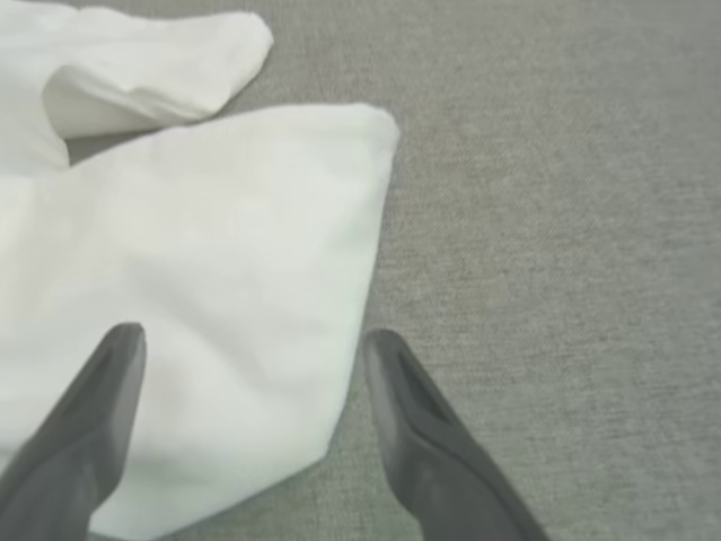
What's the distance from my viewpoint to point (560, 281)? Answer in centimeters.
16

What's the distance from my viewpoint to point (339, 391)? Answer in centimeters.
13

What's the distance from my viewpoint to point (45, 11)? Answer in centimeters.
19

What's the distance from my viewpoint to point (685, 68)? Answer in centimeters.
22

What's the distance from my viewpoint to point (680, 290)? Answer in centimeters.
17

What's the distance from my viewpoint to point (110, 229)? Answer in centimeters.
14

